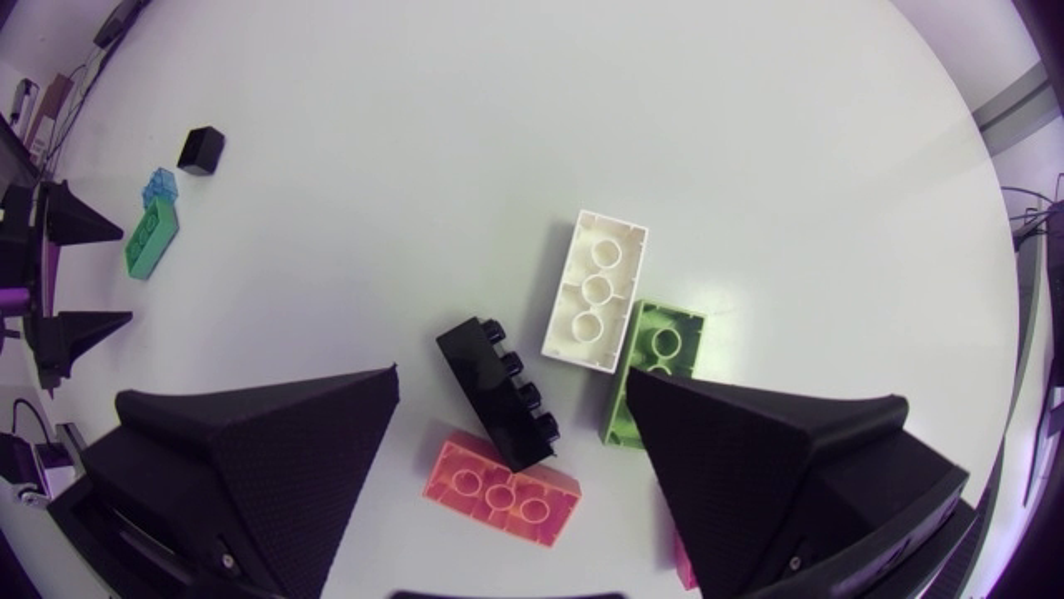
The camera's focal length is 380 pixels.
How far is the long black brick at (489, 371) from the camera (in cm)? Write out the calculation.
Physical size ≈ 6.2 cm
Endpoints: (461, 322), (540, 460)
Size in the image = √((540 - 461)² + (460 - 322)²) = 159 px
Distance = focal length · physical size / size in the image = 380 · 6.2 / 159 = 14.8 cm
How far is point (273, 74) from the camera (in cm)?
21.5
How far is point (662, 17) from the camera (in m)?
0.20
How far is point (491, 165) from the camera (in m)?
0.19
